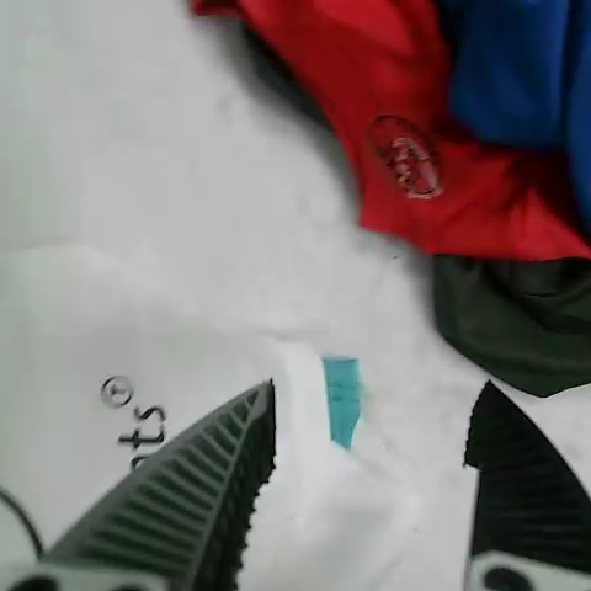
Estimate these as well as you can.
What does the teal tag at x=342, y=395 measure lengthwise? Approx. 4 cm.
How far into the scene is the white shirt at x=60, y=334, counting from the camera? Approx. 27 cm.
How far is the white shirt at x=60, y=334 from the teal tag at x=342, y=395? Approx. 14 cm.
